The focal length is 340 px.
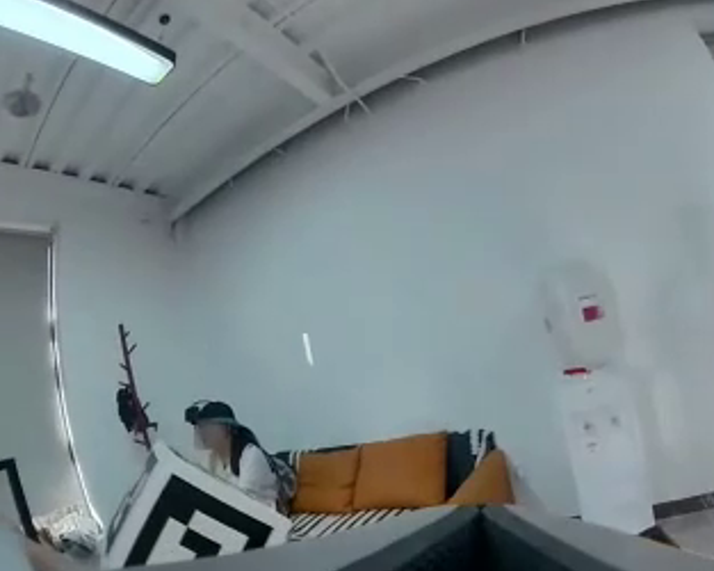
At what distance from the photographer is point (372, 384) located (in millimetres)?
1943

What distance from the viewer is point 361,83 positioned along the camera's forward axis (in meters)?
2.028

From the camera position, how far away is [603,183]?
132.6cm

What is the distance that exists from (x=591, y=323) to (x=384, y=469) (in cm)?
121.7

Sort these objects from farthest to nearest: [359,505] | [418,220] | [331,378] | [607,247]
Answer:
[331,378], [418,220], [359,505], [607,247]

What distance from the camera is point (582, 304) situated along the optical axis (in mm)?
1111

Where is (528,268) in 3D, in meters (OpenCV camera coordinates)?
(0.792, -0.101, 1.499)

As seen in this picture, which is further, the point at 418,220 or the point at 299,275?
the point at 299,275

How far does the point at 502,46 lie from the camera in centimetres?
171.5

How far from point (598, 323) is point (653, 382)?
1.518 ft

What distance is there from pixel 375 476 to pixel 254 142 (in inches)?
90.82

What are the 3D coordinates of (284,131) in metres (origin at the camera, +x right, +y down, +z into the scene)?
(-0.520, -1.015, 2.377)

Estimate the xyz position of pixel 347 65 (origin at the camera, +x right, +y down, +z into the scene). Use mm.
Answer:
(-131, -1339, 2065)

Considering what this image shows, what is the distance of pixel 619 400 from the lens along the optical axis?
3.112 feet

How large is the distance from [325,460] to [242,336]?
3.774ft

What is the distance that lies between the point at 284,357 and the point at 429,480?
1.308 m

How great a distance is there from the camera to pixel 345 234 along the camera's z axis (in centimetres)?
216.0

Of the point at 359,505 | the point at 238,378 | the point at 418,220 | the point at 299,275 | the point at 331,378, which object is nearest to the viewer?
the point at 359,505

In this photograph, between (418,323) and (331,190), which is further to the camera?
(331,190)

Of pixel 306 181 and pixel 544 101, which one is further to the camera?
pixel 306 181

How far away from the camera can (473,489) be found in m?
1.125

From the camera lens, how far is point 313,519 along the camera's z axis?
1.579 m

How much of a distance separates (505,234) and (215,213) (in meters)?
2.381
